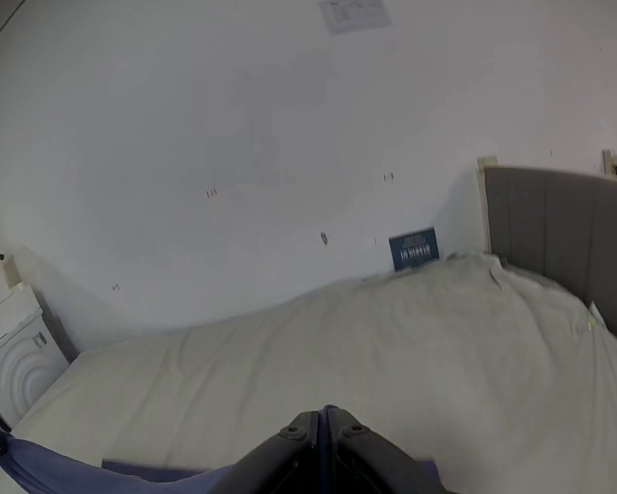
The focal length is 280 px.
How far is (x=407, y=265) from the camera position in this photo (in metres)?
0.98

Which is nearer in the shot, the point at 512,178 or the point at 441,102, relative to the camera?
the point at 512,178

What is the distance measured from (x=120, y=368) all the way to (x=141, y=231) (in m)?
0.55

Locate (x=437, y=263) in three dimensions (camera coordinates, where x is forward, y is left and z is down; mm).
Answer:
(900, -451, 48)

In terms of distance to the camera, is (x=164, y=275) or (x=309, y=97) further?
(x=164, y=275)

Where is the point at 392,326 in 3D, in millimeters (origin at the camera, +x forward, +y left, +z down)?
(616, -201, 185)

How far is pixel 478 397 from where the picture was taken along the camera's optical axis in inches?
13.16

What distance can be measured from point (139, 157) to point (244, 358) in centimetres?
85.7

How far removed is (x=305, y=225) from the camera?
975 millimetres

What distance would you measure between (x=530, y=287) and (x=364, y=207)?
59.0cm

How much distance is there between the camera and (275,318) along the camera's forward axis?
0.87 metres

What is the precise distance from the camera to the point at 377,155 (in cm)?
90.1

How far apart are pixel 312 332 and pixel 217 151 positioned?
0.69 meters

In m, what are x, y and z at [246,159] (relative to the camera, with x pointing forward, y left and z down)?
(0.929, 0.214, -0.306)

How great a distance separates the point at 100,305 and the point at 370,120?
4.721 feet

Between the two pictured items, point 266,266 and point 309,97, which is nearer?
point 309,97

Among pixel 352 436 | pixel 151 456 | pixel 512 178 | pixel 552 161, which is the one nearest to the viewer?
pixel 352 436

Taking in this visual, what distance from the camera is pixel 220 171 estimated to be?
3.089ft

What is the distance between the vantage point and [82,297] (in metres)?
1.12

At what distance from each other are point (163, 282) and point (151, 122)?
2.106 ft

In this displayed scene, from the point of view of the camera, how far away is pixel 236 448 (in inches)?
15.55

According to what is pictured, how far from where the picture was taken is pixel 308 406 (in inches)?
17.87

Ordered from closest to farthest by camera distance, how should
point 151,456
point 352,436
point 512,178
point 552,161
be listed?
point 352,436 < point 151,456 < point 512,178 < point 552,161
